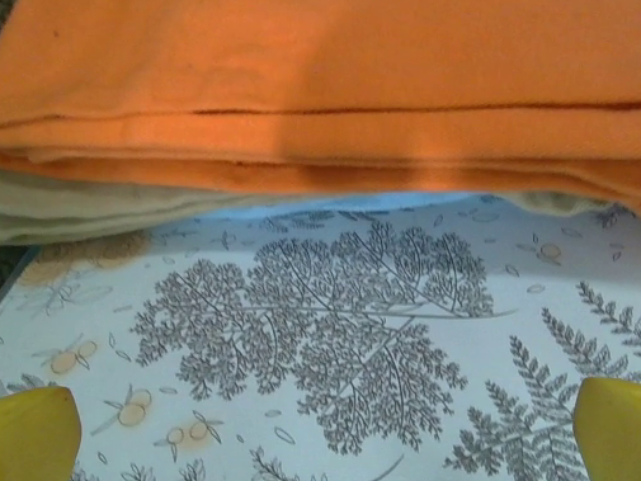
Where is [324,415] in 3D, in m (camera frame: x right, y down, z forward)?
(0.001, 0.063, 0.179)

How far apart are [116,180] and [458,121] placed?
145mm

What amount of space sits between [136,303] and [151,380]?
4.4cm

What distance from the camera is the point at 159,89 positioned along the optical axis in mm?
192

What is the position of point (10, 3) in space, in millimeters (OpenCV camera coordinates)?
(-220, -169, 339)

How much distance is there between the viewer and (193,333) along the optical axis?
0.705 feet

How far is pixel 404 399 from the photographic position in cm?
17.8

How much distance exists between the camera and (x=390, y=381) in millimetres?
183

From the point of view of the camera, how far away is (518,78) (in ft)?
0.523

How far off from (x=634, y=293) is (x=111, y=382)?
0.211 metres

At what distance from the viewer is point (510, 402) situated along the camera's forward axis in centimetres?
17.0

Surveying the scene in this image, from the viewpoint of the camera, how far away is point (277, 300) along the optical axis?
0.218m

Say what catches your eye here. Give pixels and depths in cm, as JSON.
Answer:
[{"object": "trousers", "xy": [334, 48], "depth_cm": 18.4}, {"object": "beige cloth", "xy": [42, 207], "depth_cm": 22.8}]

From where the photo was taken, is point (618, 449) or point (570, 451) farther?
point (570, 451)

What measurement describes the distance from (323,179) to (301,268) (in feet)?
0.174

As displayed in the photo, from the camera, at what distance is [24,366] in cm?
21.9

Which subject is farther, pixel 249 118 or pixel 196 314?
pixel 196 314

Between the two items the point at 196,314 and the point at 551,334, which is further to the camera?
the point at 196,314
